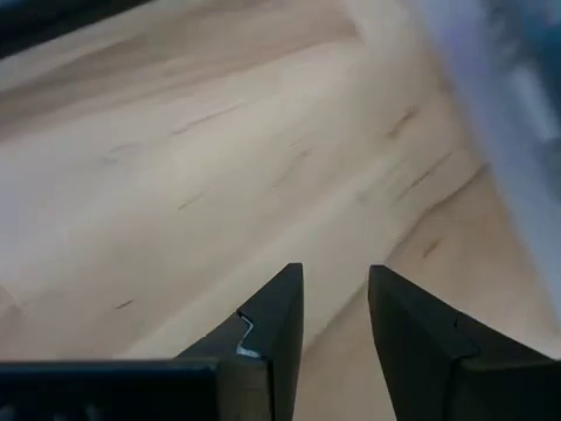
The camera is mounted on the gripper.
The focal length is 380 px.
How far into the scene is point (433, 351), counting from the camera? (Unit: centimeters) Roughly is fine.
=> About 6 centimeters.
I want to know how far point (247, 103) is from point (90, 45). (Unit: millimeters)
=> 53 millimeters or so.
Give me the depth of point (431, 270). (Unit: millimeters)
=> 139 millimeters from the camera.
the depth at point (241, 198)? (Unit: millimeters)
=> That's 127 millimeters.
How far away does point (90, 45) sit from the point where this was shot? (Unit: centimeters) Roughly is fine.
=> Its depth is about 13 centimeters.
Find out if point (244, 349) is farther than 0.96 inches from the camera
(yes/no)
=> Yes
